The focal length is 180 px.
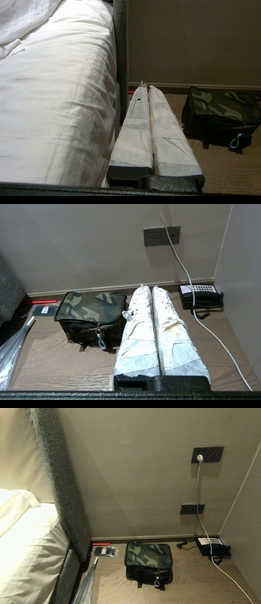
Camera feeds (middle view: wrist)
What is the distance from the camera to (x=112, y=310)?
31.66 inches

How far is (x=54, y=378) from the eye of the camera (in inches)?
30.79

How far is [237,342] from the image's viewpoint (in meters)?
0.79

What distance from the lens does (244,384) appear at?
66.5cm

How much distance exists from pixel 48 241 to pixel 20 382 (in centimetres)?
66.9

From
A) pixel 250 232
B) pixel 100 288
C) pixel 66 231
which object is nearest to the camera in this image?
pixel 250 232

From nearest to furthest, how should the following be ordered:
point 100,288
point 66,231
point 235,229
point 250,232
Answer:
1. point 250,232
2. point 235,229
3. point 66,231
4. point 100,288

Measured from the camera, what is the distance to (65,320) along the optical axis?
795 millimetres

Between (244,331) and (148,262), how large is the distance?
56.9cm

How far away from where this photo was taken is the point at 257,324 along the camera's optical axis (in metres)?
0.66

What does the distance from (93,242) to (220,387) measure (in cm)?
85.6

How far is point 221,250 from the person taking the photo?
90.0cm

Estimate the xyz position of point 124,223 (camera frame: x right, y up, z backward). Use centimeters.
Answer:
(-2.9, 36.3, -82.1)

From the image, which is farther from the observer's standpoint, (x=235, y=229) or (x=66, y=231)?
(x=66, y=231)

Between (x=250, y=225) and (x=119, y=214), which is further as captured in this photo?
(x=119, y=214)

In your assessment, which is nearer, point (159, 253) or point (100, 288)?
point (159, 253)

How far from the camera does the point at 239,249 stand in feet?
2.41

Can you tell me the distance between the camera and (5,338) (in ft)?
3.22

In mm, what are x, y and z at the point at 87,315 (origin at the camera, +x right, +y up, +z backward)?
(-193, -64, -794)

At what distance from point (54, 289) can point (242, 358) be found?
106.5cm

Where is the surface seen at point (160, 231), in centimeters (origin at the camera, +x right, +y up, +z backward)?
(14.3, 33.5, -83.8)

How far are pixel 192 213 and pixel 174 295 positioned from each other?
0.45 meters

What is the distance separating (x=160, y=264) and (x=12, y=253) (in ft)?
2.58
